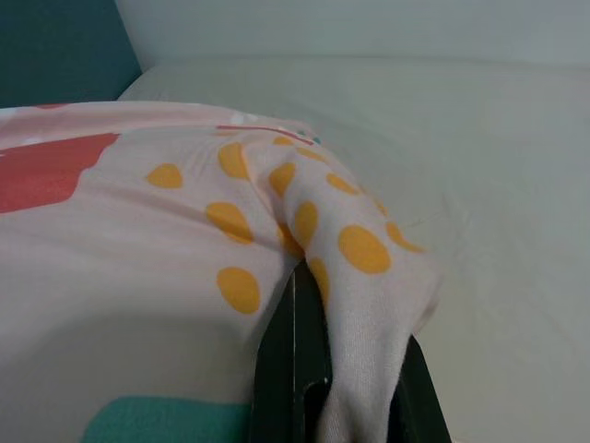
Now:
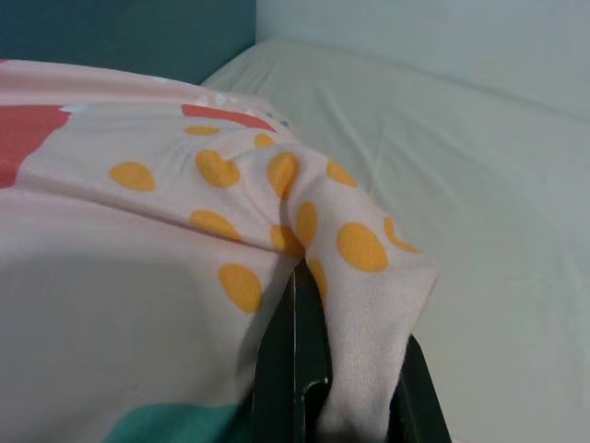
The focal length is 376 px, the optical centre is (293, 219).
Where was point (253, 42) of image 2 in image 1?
[137, 72]
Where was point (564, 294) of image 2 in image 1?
[445, 222]
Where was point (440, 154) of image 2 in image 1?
[324, 127]
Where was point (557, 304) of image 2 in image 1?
[439, 232]
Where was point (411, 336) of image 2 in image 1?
on the gripper
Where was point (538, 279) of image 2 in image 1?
[421, 215]
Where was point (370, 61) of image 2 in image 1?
[250, 58]
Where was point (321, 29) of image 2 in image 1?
[196, 42]
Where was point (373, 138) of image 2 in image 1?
hidden
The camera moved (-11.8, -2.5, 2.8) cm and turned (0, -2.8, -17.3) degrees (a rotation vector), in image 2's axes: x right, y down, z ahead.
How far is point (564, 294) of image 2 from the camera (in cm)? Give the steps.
In image 1: (445, 222)
Lens distortion: small
Without the rotation = (445, 222) rotated by (0, 2.8, 17.3) degrees = (459, 271)
Shift in x = 459 - 564 = -105 px
Pixels from centre = 459 - 293 = 166 px
Depth = (focal length * move right - pixels from centre * move ahead) / shift = (376 * (-11.8) - 166 * 2.8) / (-105) = (-4436.8 - 464.8) / (-105) = -4901.6 / (-105) = 46.7 cm
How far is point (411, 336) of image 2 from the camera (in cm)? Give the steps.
In image 1: it moves with the camera, so can't triangulate
Depth: about 7.0 cm
